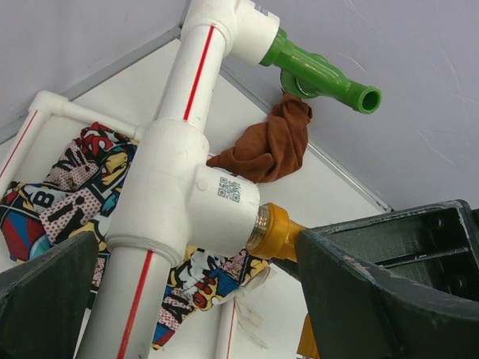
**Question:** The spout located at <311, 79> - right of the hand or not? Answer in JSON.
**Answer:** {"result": true}

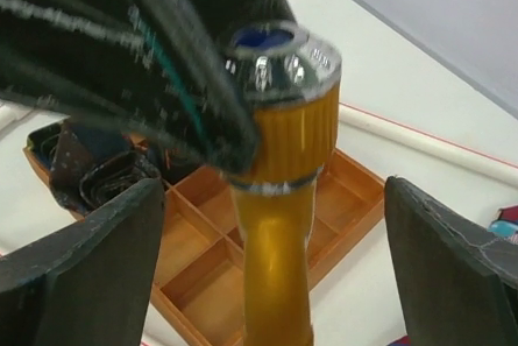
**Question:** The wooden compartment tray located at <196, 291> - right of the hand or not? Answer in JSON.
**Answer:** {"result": false}

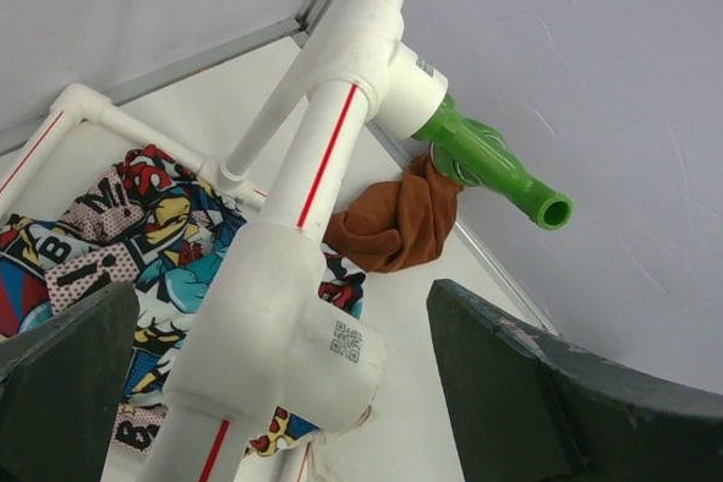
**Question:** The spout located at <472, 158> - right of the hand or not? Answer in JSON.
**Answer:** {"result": true}

